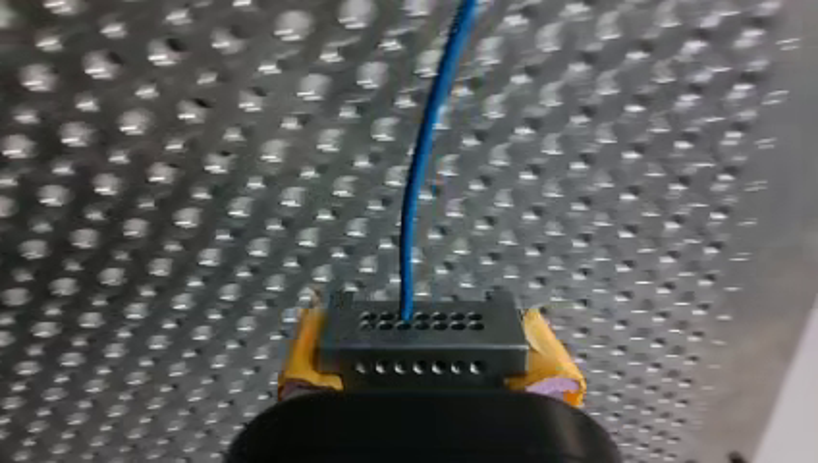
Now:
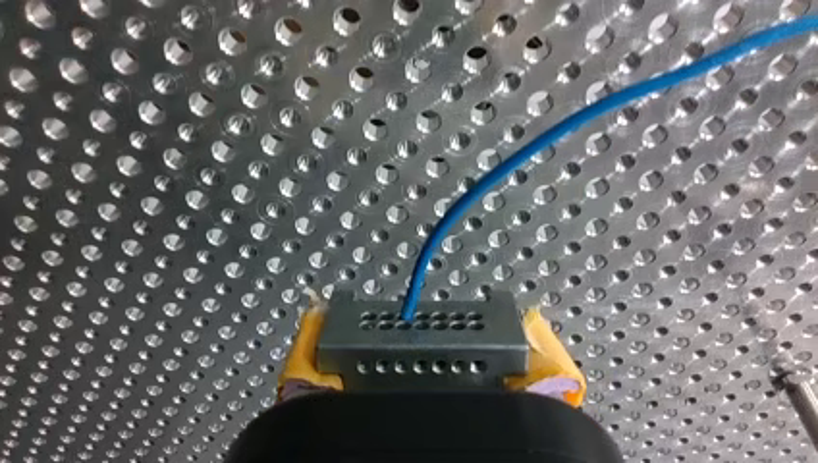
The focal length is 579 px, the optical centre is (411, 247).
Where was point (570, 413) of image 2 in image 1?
on the gripper
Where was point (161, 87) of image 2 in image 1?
out of view
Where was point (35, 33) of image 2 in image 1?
out of view
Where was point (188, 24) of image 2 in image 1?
out of view
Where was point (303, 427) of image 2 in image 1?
on the gripper
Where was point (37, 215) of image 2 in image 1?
out of view
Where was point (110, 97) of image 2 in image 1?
out of view
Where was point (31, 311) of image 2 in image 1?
out of view
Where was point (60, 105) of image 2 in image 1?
out of view
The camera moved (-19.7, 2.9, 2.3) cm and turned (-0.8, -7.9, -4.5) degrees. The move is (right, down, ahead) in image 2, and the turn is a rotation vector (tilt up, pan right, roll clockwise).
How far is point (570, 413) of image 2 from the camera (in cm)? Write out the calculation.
In image 1: it moves with the camera, so can't triangulate
Depth ~ 8.3 cm
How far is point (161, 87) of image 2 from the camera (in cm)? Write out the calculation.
In image 1: out of view, so can't triangulate
Depth ~ 21.0 cm
